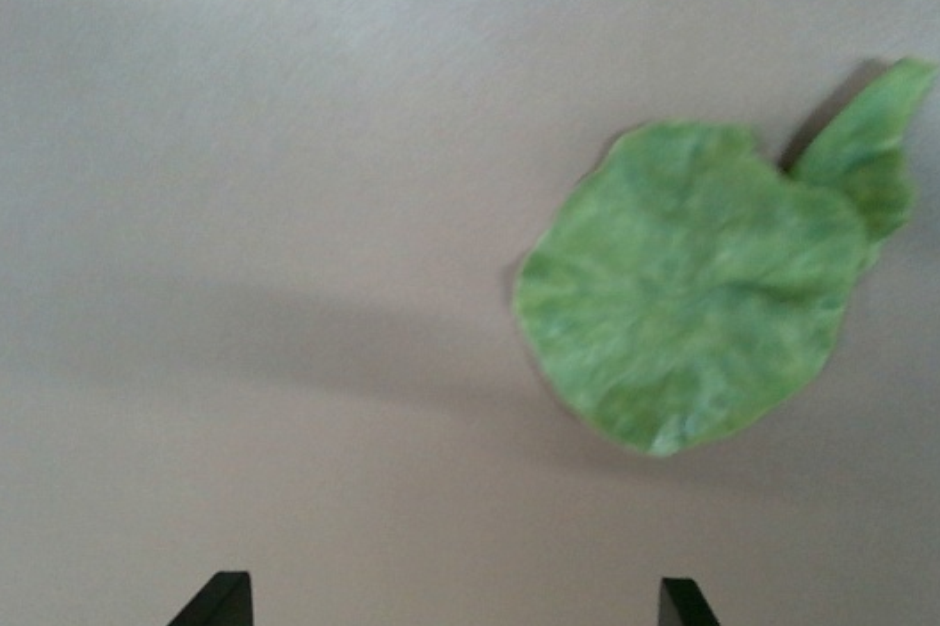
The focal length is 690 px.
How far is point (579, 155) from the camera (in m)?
0.23
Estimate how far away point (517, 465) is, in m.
0.28
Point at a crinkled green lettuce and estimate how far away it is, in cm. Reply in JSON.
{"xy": [682, 290], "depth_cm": 23.5}
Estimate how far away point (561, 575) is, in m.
0.29
